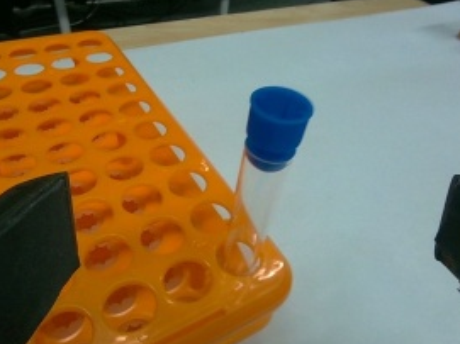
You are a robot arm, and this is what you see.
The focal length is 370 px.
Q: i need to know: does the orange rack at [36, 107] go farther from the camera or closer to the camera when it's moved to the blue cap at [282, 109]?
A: closer
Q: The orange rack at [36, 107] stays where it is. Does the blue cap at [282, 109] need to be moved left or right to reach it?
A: left
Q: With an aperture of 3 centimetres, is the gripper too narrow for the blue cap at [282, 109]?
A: no
